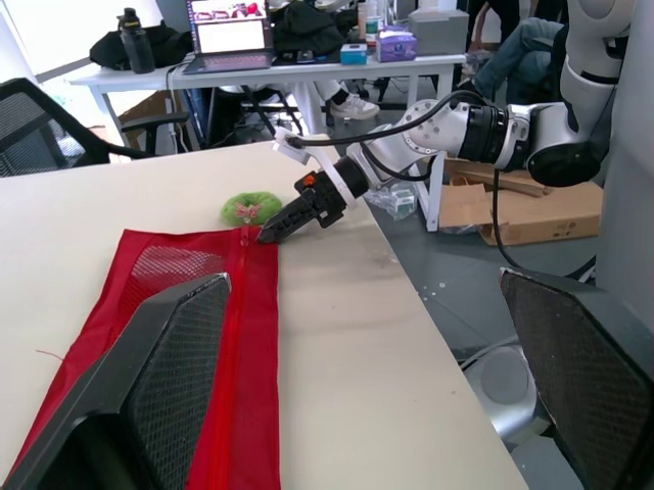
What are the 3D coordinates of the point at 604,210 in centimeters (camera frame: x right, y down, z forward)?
(21.5, -2.7, 31.0)

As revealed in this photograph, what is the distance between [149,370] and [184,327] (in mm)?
14

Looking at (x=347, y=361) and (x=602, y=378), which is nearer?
(x=602, y=378)

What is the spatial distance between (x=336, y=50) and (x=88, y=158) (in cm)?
86.4

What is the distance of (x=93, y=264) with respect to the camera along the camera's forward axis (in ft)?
1.408

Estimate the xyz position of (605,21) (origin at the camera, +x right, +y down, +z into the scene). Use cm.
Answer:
(20.2, -16.3, 29.1)

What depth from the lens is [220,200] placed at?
1.723ft

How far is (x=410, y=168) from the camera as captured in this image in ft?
1.426

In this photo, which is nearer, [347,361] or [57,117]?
[347,361]

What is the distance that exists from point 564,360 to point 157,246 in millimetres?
420

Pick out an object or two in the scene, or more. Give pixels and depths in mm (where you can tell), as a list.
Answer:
- white desk (307,74)
- bottle (131,39): 1269 mm
- open laptop (227,22): 1373 mm
- black office chair (40,123): 1035 mm

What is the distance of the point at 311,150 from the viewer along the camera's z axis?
41.5 centimetres

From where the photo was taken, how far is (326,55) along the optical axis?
1364 millimetres

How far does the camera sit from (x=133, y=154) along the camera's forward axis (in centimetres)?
120.1

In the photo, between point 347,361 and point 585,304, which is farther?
point 347,361

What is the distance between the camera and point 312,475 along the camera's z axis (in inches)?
9.79

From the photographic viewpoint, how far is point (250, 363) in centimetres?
30.5

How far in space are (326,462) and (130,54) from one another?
1.447m
